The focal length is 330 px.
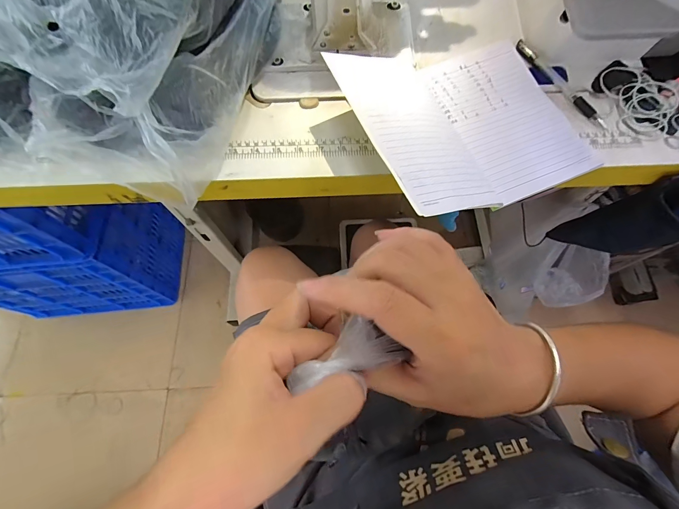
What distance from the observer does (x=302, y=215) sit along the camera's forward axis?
3.766 ft

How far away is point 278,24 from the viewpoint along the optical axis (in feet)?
1.317

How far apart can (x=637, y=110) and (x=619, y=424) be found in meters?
0.378

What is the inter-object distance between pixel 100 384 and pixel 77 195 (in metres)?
0.875

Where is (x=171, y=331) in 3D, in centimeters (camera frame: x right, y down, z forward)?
(-55.1, 25.5, 110.1)

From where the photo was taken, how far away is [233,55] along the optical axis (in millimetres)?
369

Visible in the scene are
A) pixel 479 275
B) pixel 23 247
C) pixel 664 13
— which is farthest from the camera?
pixel 479 275

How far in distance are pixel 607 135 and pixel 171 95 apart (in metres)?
0.492

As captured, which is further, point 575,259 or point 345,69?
point 575,259

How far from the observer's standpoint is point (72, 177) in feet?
1.210

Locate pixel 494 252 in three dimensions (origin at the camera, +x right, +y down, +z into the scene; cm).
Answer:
(45.1, -0.4, 93.4)

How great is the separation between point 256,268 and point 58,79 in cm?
28.2

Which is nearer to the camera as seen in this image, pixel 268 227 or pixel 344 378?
pixel 344 378

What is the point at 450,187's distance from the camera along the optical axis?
0.316 m

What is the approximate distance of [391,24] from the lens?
16.77 inches

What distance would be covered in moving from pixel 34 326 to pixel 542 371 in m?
1.398

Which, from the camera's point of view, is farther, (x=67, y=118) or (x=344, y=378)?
(x=67, y=118)

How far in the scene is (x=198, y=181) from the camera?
1.165ft

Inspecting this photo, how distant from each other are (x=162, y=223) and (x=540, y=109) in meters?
1.057

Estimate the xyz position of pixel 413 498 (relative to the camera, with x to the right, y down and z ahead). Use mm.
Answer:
(62, 203, 266)

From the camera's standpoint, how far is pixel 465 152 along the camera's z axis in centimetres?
36.1

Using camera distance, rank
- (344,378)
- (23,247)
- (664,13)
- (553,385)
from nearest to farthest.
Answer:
(344,378), (553,385), (664,13), (23,247)

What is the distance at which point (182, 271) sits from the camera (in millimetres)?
1130
